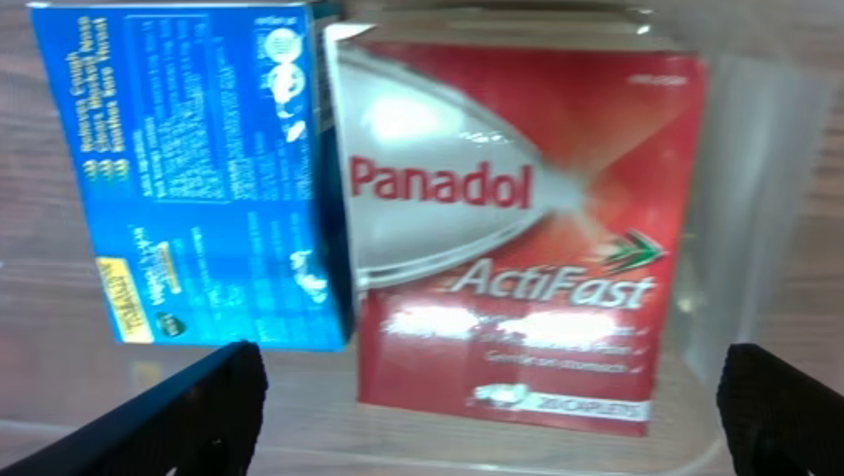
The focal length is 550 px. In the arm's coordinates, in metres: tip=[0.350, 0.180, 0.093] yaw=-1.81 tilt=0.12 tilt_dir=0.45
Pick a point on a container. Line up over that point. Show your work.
Container: pixel (814, 27)
Going straight down, the gripper lands at: (492, 303)
Error right in the image ≈ 0.091 m
Error up in the image ≈ 0.053 m
Image right, in the arm's axes = (cos(yaw), sin(yaw)) = (cos(-1.81), sin(-1.81)) = (-0.237, -0.972)
Image up, in the arm's axes = (-sin(yaw), cos(yaw)) = (0.972, -0.237)
Move = error right * image right + error up * image up = 0.091 * (-0.237, -0.972) + 0.053 * (0.972, -0.237) = (0.030, -0.101) m
Target = tip + move = (0.350, 0.180) + (0.030, -0.101) = (0.380, 0.079) m
Length of the move = sqrt(0.030^2 + (-0.101)^2) = 0.105 m
Lined up before the move (within 0.02 m)? 0.105 >= 0.02, so no
